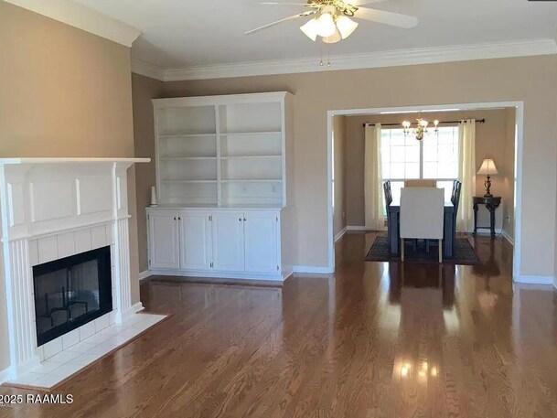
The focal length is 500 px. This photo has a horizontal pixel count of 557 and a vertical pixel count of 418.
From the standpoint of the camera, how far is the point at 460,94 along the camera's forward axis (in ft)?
18.2

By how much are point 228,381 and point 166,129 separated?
4.04 m

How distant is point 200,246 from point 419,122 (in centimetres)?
463

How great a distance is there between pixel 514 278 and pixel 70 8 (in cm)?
515

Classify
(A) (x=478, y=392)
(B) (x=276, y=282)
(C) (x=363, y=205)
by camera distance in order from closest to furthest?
(A) (x=478, y=392)
(B) (x=276, y=282)
(C) (x=363, y=205)

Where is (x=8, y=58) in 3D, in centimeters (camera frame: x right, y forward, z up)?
(-175, 326, 97)

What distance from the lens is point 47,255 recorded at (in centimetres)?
353

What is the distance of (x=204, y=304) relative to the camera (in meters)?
4.97

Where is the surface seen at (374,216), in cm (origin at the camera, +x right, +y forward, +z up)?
(187, 979, -14)

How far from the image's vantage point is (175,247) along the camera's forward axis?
20.0 feet

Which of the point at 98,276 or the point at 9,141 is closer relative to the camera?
the point at 9,141

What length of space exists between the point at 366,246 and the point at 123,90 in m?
4.86

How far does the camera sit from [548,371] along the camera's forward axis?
325cm

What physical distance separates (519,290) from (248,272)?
9.73ft

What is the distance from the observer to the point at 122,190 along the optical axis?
14.1 feet

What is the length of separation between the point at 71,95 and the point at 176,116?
2731 millimetres

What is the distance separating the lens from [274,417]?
2746mm

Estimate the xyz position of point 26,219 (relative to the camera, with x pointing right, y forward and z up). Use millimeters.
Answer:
(-1663, 3311, -66)

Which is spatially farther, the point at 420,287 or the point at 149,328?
the point at 420,287

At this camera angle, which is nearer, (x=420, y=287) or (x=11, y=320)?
(x=11, y=320)

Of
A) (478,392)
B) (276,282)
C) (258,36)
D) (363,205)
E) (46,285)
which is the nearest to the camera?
(478,392)

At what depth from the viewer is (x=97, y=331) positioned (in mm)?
4096

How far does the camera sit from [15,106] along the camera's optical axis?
3.31 meters
